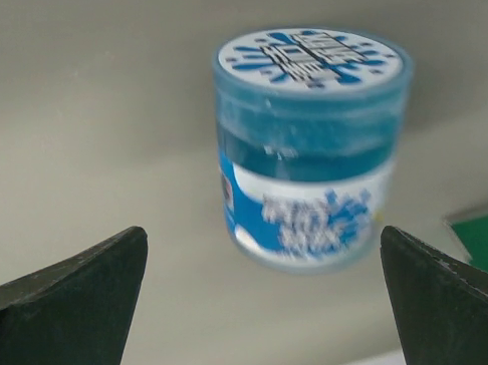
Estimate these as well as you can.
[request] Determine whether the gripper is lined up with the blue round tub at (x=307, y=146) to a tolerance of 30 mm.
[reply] nope
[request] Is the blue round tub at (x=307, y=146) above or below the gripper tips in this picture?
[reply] above
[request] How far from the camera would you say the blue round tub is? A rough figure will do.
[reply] 113 mm
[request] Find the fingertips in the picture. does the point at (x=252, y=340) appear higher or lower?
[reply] lower
